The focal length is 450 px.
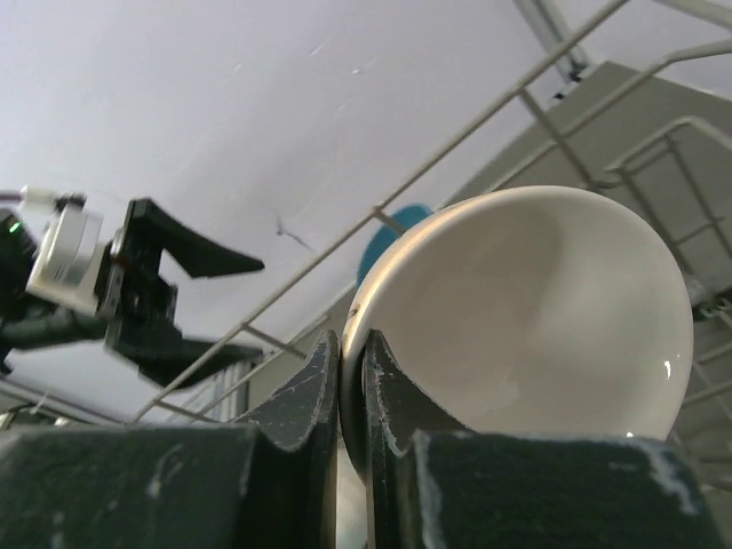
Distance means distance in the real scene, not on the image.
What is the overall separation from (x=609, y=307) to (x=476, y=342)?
0.050 meters

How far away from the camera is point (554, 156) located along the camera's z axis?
1.709 ft

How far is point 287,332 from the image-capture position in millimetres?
841

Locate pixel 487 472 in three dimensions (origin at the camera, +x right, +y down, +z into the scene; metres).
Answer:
(0.009, 0.014, 0.033)

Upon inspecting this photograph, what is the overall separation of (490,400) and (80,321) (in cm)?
33.9

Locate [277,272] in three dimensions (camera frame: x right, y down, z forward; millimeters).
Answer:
(-150, -9, 761)

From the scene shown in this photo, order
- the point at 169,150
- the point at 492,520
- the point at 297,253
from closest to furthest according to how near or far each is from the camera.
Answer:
1. the point at 492,520
2. the point at 169,150
3. the point at 297,253

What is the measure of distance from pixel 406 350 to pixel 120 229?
300 mm

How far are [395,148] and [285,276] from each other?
0.926ft

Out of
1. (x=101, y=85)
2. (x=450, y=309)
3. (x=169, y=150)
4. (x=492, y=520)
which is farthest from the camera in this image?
(x=169, y=150)

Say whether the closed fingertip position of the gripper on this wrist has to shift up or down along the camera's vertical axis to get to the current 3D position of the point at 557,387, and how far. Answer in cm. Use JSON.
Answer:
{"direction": "down", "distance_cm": 2.3}

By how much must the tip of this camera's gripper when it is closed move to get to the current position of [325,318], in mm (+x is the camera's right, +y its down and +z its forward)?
(-59, 42, 548)

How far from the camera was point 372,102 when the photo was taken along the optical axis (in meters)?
0.617

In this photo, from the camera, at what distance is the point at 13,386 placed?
78.7 cm

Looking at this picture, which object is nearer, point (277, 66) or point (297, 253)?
point (277, 66)

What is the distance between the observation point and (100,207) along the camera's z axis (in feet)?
2.126

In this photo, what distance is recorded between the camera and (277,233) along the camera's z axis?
0.719 m

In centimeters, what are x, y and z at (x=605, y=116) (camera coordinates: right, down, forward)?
(26.6, -18.0, 49.3)

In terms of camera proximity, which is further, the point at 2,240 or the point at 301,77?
the point at 301,77

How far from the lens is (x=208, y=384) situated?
0.871 m

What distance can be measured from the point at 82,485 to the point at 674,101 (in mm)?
552

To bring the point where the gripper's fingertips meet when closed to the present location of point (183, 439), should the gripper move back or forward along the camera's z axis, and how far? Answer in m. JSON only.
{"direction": "back", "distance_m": 0.115}

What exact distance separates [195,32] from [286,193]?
238mm

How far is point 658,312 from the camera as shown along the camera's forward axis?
0.155 m

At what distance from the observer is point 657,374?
15.9 cm

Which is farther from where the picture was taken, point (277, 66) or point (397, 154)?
point (397, 154)

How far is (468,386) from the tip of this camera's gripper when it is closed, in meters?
0.058
